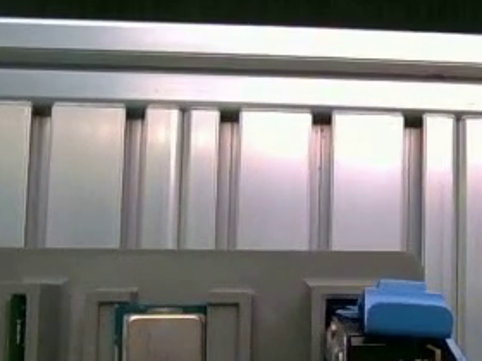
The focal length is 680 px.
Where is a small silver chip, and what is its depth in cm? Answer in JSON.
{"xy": [162, 342], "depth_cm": 26.7}
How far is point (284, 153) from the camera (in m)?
0.293
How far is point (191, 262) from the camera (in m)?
0.278
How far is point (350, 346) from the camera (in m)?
0.132
